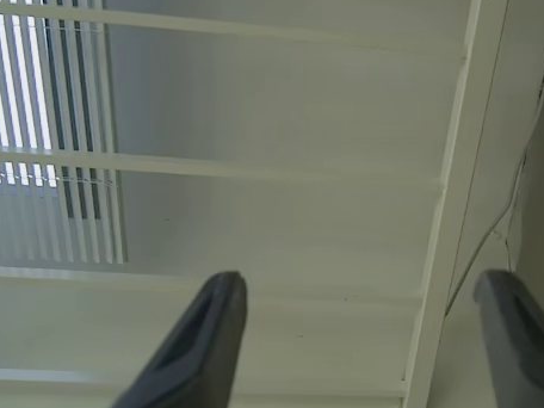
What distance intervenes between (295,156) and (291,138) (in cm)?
3.5

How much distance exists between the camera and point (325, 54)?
103.3 centimetres

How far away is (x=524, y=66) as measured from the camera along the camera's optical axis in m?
0.997

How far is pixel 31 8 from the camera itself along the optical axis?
0.840m

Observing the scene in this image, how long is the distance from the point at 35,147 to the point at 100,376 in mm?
411

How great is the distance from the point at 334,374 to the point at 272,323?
0.150 m

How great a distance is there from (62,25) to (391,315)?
2.407ft

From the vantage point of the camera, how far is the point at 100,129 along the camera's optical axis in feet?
3.108

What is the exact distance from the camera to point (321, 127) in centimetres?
108.9

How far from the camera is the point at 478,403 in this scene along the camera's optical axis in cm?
104.1

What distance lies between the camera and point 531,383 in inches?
3.06

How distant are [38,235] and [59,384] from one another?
265 mm

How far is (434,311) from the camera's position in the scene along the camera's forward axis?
3.058 ft

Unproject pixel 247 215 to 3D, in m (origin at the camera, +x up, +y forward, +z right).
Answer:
(-0.022, 1.146, -0.044)

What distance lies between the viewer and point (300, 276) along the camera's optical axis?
1170mm

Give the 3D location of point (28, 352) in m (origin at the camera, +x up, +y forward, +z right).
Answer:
(-0.270, 1.096, -0.438)

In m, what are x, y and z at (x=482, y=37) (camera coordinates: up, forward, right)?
(0.225, 0.772, 0.284)

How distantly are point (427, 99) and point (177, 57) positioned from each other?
448 millimetres
